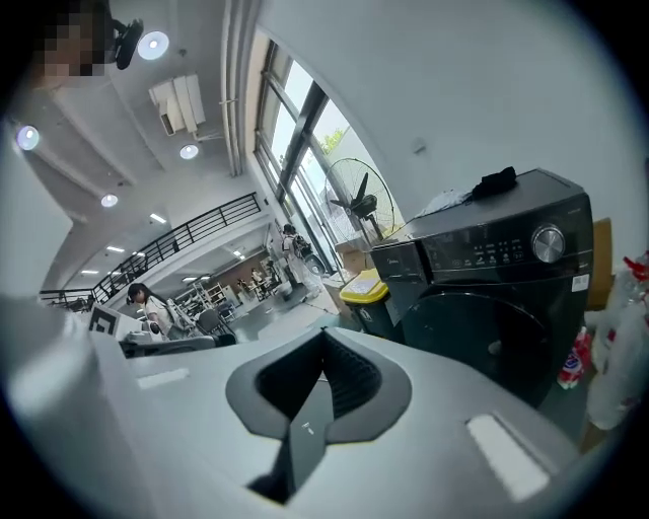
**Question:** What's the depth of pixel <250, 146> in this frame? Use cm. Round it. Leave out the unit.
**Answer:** 378

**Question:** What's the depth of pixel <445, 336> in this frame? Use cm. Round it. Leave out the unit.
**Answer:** 38

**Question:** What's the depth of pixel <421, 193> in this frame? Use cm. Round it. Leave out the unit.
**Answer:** 96

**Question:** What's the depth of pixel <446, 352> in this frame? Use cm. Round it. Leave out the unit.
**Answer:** 40

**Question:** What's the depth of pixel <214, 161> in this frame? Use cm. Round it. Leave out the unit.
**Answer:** 426

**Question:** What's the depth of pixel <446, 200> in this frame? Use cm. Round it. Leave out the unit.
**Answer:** 52

